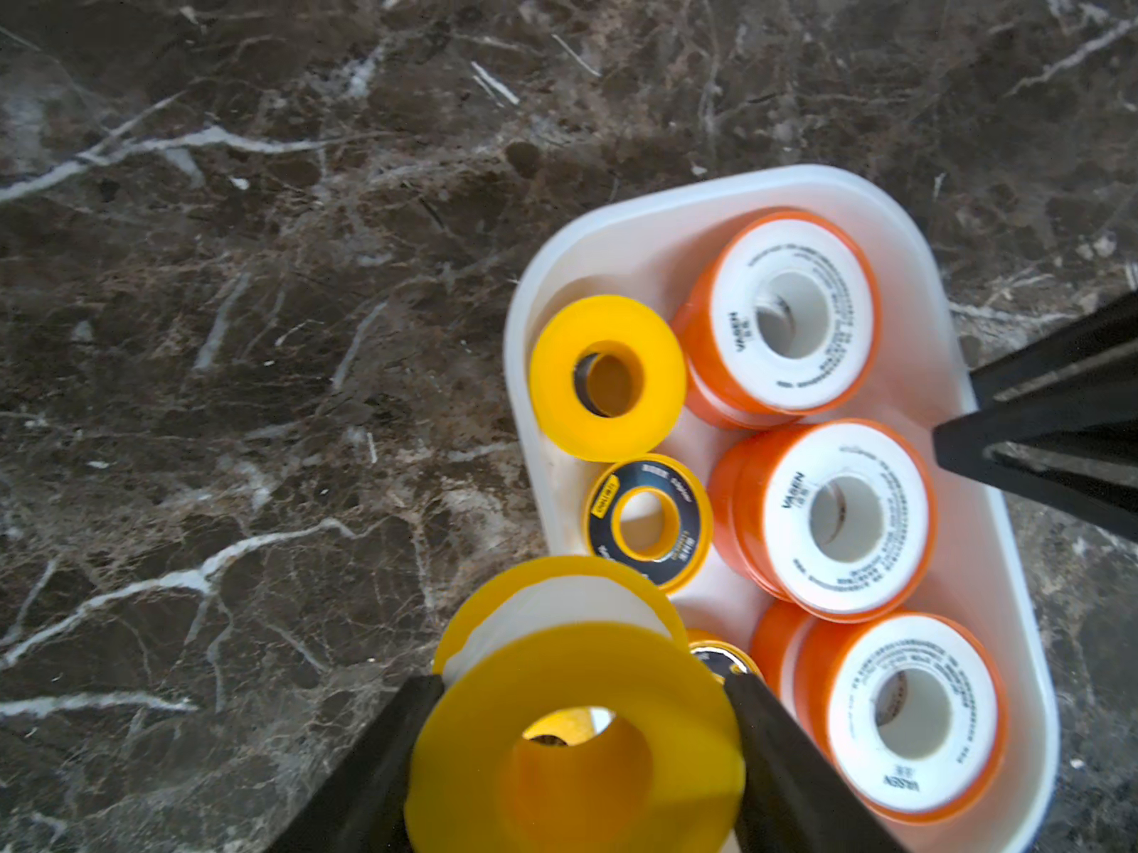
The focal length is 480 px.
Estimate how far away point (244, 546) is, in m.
0.196
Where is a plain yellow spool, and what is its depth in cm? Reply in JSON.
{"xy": [607, 365], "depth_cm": 18.7}
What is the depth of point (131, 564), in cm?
18.9
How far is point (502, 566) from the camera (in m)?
0.211
